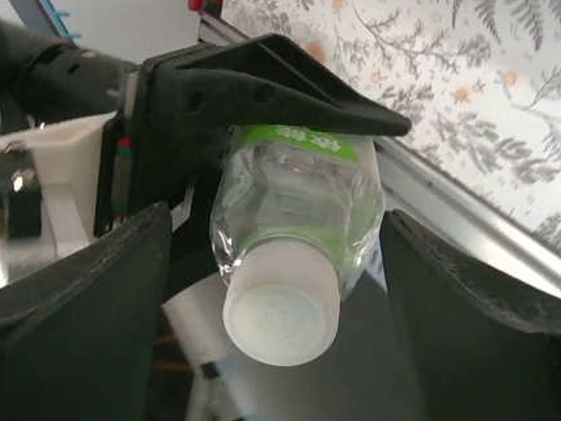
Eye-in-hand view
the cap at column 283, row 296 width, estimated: 3.4 cm
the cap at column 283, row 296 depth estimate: 14.9 cm
